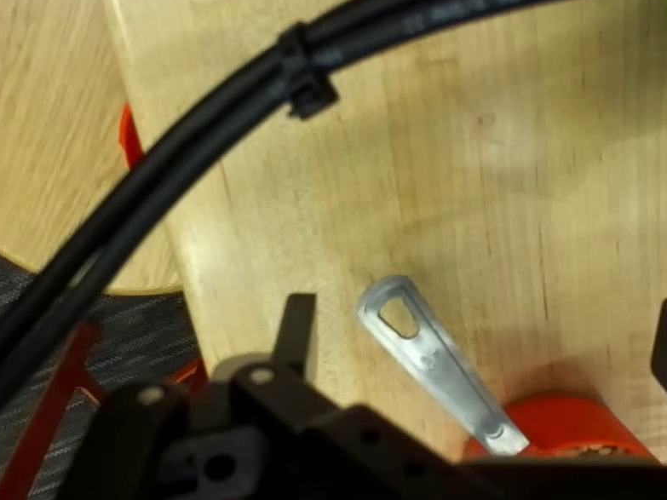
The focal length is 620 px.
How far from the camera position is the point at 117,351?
1310mm

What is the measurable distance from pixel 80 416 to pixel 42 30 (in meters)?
1.044

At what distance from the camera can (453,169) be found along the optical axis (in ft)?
0.701

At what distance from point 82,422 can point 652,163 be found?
136.2cm

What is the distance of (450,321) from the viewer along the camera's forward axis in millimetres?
231

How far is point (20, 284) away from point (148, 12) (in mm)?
1212

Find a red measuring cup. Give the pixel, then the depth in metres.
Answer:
(570, 421), 0.217 metres

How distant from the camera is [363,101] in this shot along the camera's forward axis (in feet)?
0.677

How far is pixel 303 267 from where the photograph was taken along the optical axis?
0.731ft

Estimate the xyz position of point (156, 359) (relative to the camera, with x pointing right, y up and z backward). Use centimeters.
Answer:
(-36.4, -22.6, -131.8)

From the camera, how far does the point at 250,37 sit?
20.0 centimetres

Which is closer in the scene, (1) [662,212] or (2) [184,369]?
(1) [662,212]

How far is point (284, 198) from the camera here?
215mm

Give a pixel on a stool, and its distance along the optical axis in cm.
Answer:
[16, 110], 51.0 cm

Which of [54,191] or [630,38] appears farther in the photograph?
[54,191]

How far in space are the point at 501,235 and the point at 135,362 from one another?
1215mm

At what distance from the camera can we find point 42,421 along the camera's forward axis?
0.999 m

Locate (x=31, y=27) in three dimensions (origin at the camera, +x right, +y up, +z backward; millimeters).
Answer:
(-229, 169, -494)

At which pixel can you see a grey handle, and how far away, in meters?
(439,367), 0.200 meters

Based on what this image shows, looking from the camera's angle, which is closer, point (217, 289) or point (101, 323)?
point (217, 289)
